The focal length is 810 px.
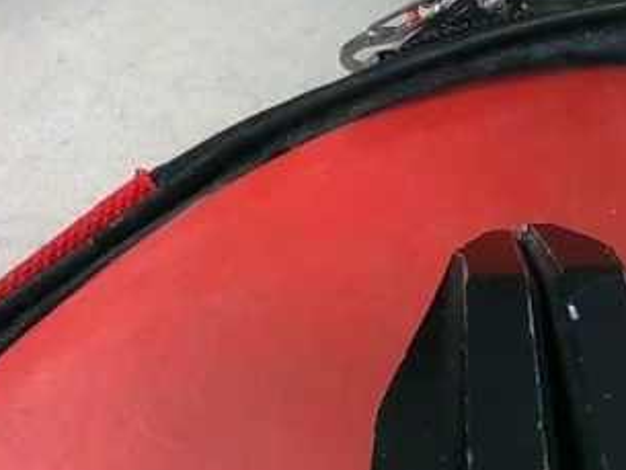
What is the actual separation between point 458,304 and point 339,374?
0.030 meters

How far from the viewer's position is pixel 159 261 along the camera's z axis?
4.85 inches

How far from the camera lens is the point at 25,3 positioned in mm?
192

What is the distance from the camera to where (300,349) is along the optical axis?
11.0 cm

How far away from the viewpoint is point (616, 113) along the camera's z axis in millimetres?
116

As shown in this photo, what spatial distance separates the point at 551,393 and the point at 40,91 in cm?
13.7

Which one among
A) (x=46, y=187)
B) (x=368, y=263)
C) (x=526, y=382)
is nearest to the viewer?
(x=526, y=382)

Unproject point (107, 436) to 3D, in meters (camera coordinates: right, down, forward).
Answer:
(-0.026, 0.026, 0.111)

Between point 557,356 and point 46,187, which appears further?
point 46,187

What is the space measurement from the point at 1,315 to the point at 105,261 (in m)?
0.016

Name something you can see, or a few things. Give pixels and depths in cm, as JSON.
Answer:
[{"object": "table tennis paddle", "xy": [191, 300], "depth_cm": 11.8}]

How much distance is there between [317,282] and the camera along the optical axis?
0.114 meters

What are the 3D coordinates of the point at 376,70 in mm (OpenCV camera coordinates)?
(10, -27, 130)

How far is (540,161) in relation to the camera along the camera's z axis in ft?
0.379

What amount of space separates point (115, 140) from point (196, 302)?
5.6cm

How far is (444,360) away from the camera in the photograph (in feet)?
0.241

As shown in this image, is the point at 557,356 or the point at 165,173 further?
the point at 165,173

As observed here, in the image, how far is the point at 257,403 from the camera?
4.24 inches
